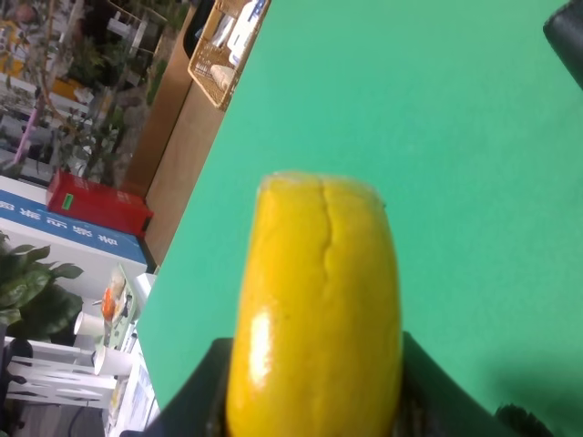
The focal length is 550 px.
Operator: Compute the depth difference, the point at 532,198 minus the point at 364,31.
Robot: -18.3 cm
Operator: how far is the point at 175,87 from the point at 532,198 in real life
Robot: 402.1 cm
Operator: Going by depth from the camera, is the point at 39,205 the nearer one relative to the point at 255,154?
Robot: Nope
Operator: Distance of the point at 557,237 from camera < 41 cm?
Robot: Yep
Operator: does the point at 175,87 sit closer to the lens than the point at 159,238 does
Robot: Nope
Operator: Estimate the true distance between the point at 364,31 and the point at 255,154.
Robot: 16.9 cm
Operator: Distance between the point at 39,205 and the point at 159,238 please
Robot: 70.2 cm
